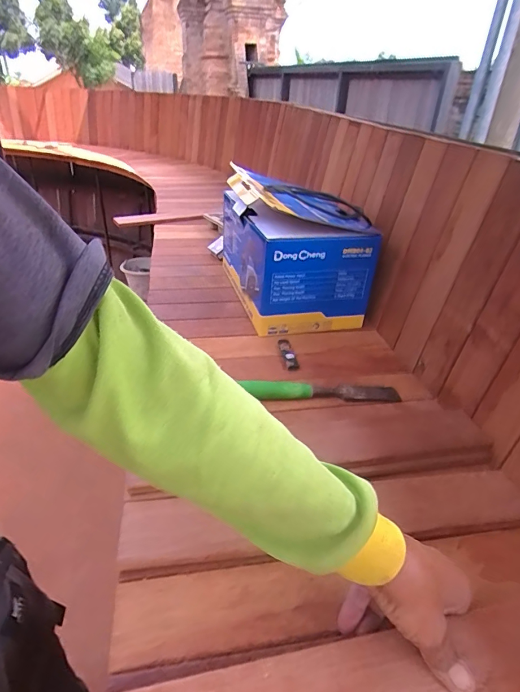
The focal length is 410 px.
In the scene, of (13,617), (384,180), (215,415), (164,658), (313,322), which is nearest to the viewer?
(215,415)

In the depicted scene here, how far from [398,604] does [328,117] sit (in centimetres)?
111.7

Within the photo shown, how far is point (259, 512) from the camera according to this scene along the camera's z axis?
0.261m

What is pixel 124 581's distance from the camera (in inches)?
14.29

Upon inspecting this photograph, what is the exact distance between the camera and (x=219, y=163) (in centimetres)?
189.4

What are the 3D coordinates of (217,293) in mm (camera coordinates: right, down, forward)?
(-92, -114, 890)

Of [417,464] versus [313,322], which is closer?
[417,464]

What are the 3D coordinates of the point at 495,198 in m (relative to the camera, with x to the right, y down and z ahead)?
(0.305, -0.192, 0.536)

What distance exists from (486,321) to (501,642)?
1.135 ft

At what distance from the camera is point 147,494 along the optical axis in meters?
0.420

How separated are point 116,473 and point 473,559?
3.871ft

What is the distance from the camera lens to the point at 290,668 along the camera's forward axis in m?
0.299

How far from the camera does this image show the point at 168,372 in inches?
9.24

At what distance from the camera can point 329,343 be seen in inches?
28.67

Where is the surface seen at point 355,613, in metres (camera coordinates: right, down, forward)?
(0.076, 0.214, 0.331)

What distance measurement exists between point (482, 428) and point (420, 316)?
0.209 meters

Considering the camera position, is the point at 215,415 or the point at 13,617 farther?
the point at 13,617

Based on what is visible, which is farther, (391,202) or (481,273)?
(391,202)

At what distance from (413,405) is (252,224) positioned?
0.386m

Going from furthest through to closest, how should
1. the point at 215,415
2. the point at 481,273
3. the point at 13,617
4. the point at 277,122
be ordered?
the point at 277,122 > the point at 481,273 > the point at 13,617 > the point at 215,415

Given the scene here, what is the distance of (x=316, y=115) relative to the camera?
45.40 inches

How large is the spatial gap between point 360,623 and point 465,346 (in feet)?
1.241

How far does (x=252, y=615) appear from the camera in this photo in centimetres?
34.5
